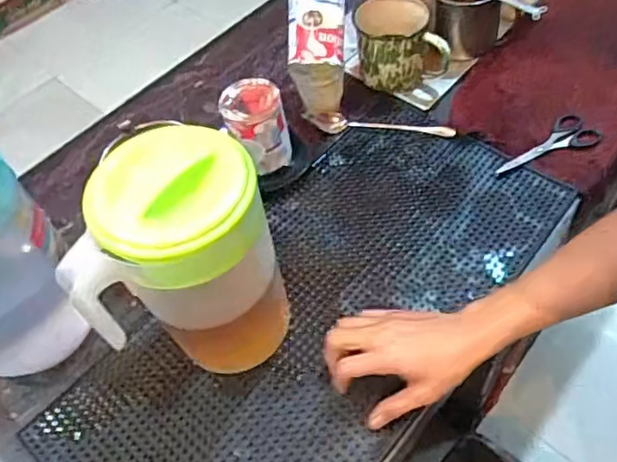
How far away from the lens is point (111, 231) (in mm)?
430

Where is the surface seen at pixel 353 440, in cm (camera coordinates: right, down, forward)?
(4.5, 20.1, 57.1)

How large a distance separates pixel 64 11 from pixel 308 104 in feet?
7.213

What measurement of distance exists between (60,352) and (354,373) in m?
0.325

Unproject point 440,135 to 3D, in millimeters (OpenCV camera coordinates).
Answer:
(178, -129, 764)

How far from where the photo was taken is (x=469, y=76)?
0.815 m

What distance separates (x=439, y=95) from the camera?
2.664 feet

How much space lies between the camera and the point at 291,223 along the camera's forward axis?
2.366 ft

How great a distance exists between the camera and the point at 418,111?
79.6cm

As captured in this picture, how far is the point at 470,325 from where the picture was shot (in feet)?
1.737

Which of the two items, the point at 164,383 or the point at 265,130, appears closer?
the point at 164,383

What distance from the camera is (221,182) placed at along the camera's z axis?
1.481 feet

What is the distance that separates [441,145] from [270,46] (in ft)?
1.058

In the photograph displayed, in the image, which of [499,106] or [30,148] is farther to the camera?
[30,148]

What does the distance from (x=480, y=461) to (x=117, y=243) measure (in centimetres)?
79.6

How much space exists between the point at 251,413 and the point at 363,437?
11.4cm

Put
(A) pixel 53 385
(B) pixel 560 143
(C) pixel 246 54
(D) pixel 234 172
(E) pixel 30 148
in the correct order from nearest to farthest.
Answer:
(D) pixel 234 172, (A) pixel 53 385, (B) pixel 560 143, (C) pixel 246 54, (E) pixel 30 148

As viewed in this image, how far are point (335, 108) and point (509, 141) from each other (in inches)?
9.31

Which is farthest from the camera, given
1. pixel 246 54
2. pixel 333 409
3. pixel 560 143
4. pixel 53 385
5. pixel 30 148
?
pixel 30 148

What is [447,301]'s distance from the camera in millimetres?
636

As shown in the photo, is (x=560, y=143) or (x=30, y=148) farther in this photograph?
(x=30, y=148)

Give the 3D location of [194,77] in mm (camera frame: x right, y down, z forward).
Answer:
(-176, -239, 901)

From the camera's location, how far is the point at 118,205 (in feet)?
1.440
